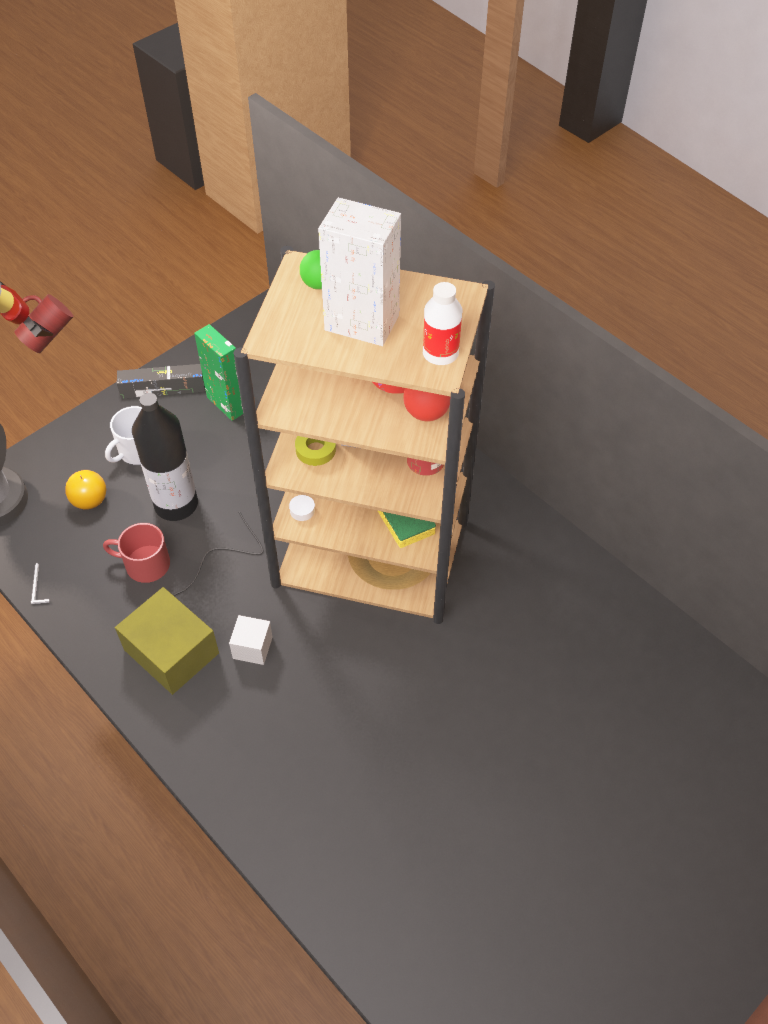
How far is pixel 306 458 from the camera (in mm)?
1772

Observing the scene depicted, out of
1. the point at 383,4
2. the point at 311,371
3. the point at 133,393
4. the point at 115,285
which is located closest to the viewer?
the point at 311,371

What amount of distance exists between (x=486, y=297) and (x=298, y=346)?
11.81 inches

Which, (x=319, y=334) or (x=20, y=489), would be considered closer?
(x=319, y=334)

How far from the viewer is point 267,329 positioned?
5.047ft

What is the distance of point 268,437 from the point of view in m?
2.228

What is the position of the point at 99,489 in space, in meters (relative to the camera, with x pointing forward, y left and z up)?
(2.083, 0.555, 0.044)

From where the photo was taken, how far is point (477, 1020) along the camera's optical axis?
5.191 feet

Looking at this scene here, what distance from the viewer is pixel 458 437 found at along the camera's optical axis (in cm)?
153.2

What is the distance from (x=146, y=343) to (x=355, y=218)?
6.841ft

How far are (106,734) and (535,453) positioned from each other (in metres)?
1.282

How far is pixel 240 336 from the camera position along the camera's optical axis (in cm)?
239.8

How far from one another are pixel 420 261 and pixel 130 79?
2.735m

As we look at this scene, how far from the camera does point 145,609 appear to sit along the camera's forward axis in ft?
6.198

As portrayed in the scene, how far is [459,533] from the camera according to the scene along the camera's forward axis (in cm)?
207.8

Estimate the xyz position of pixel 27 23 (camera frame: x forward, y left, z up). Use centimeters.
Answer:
(441.0, 147.2, 201.8)

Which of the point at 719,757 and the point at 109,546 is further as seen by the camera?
the point at 109,546
